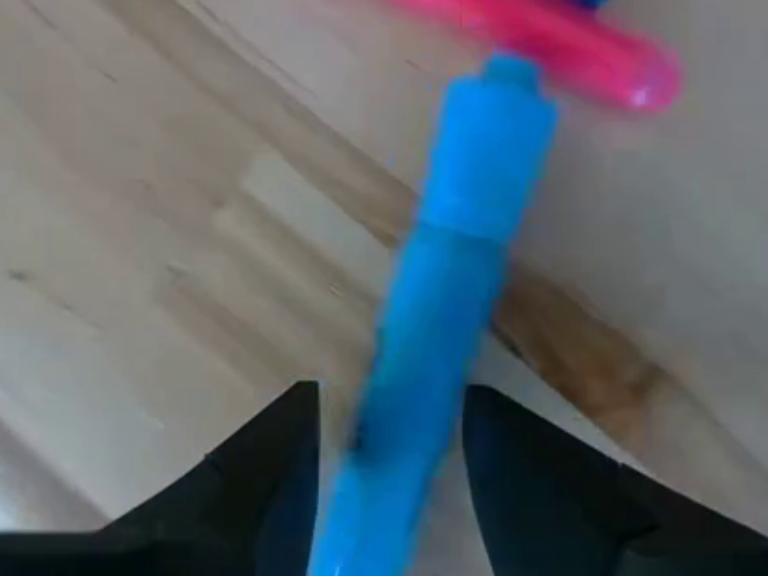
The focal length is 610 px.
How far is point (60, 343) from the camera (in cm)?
13.5
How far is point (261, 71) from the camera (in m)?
0.117
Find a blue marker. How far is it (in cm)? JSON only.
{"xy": [498, 112], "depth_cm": 9.7}
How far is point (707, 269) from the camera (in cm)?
10.5
